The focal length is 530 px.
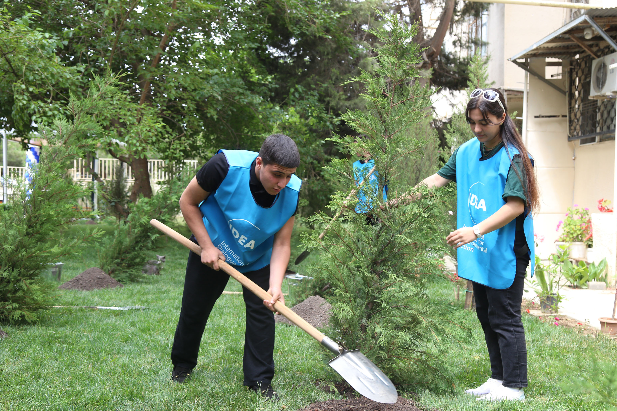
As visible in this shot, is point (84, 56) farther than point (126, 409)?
Yes

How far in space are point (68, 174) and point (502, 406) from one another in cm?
500

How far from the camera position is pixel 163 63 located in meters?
11.5

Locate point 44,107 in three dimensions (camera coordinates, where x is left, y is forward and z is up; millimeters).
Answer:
(4300, 8780, 1598)

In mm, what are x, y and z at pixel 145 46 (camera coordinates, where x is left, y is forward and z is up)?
(3275, 10724, 3198)

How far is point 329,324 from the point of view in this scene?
3509mm

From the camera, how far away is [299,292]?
6.33 metres

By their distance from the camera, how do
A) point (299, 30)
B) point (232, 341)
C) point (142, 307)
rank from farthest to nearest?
point (299, 30)
point (142, 307)
point (232, 341)

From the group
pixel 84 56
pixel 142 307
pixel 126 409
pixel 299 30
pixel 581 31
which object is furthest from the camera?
pixel 299 30

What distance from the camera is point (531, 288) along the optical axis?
708 centimetres

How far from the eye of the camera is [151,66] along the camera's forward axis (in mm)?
11070

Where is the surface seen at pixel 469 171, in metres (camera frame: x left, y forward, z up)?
(-1.07, 3.47, 0.22)

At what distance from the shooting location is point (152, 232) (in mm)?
8702

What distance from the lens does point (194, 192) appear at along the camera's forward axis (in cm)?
324

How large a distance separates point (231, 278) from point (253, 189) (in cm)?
613

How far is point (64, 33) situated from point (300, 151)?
5.64 m

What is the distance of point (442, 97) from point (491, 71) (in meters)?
3.24

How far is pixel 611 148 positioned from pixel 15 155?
2313 inches

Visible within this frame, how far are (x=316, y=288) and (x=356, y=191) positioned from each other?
310 centimetres

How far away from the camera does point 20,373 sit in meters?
3.74

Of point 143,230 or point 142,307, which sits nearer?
point 142,307

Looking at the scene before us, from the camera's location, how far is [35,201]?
5310 mm

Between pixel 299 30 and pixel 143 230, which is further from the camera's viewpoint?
pixel 299 30
